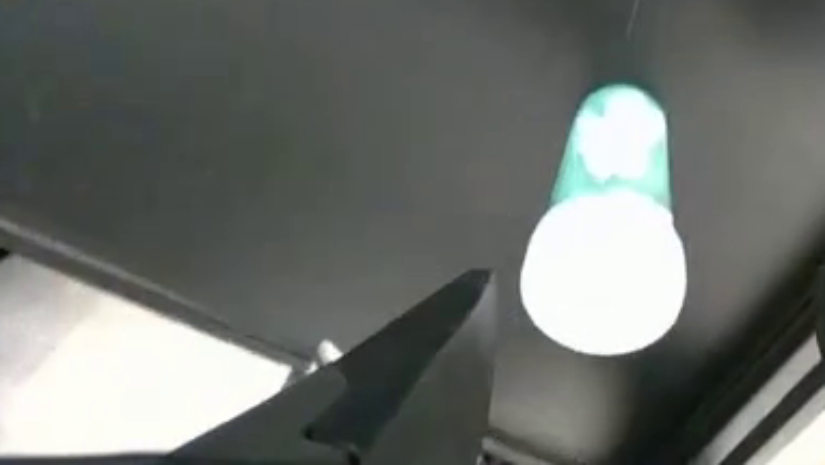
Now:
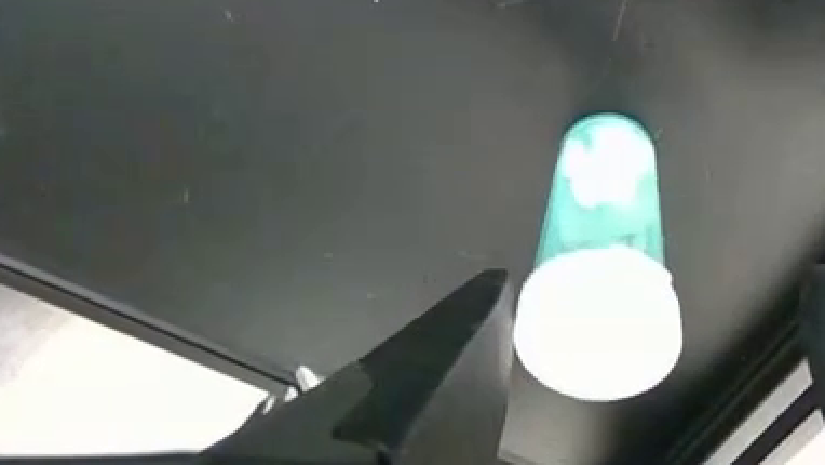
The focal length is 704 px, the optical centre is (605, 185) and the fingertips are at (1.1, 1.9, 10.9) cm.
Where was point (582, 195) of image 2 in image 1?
[592, 165]
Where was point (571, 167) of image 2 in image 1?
[583, 137]
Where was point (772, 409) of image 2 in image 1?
[788, 378]
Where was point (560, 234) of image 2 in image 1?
[570, 194]
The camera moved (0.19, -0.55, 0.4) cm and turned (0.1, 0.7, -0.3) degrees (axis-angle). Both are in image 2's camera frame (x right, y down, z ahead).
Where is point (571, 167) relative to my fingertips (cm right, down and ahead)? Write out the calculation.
Same point in image 1: (583, 137)
Lens distortion: small
With the camera's turn undone = (583, 137) rotated by (-0.1, -0.7, 0.3) degrees = (575, 138)
Shift in y = 138 - 167 = -29 px
Pixels from centre = 138 - 185 = -47 px
Depth = (focal length · move down - pixels from centre · move ahead) / shift = (704 · (-0.55) - (-47) · 0.4) / (-29) = (-387.2 - (-18.8)) / (-29) = -368.4 / (-29) = 12.7 cm
Right of the camera = (x - centre x) · depth / focal length = (571 - 605) · 12.7 / 704 = -0.6 cm
Down from the camera = (y - centre y) · depth / focal length = (167 - 185) · 12.7 / 704 = -0.3 cm
From the fingertips = (right, down, depth) - fingertips = (-0.6, -0.3, 12.7) - (1.1, 1.9, 10.9) = (-1.7, -2.2, 1.8) cm
Would the fingertips close on that exact spot? no
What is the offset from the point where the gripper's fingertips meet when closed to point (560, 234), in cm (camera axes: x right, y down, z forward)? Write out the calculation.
Same point in image 1: (570, 194)
Lens distortion: small
With the camera's turn undone = (570, 194) rotated by (-0.1, -0.7, 0.3) degrees = (561, 195)
Shift in y = 195 - 234 = -39 px
Pixels from centre = 195 - 185 = 10 px
Depth = (focal length · move down - pixels from centre · move ahead) / shift = (704 · (-0.55) - 10 · 0.4) / (-39) = (-387.2 - 4) / (-39) = -391.2 / (-39) = 10.0 cm
Right of the camera = (x - centre x) · depth / focal length = (560 - 605) · 10.0 / 704 = -0.6 cm
Down from the camera = (y - centre y) · depth / focal length = (234 - 185) · 10.0 / 704 = 0.7 cm
From the fingertips = (right, down, depth) - fingertips = (-0.6, 0.7, 10.0) - (1.1, 1.9, 10.9) = (-1.7, -1.2, -0.9) cm
Would the fingertips close on that exact spot? maybe
